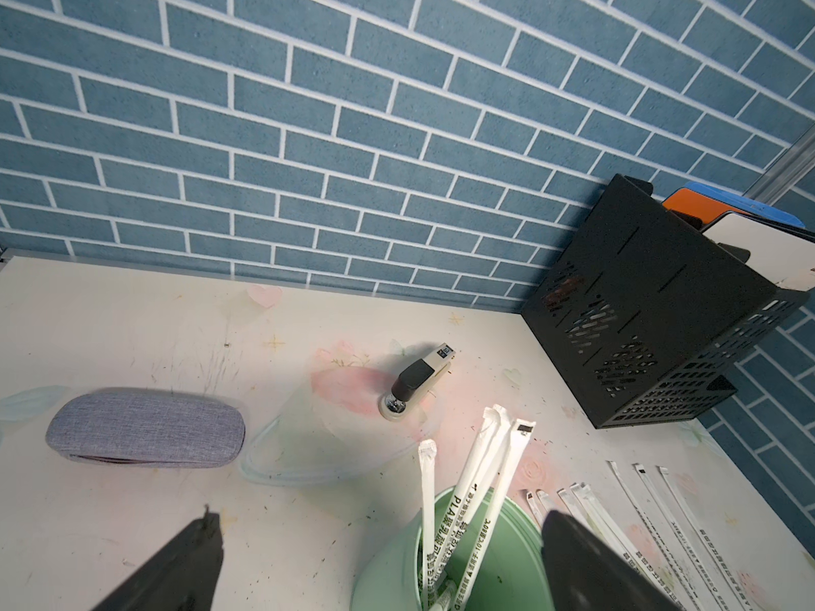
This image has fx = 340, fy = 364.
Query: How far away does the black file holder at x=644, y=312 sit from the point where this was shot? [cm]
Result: Depth: 49 centimetres.
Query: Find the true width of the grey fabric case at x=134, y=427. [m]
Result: About 0.07 metres.
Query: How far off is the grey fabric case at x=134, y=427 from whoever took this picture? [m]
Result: Estimated at 0.31 metres.
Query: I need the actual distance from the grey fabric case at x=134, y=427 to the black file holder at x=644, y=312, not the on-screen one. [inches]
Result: roughly 25 inches
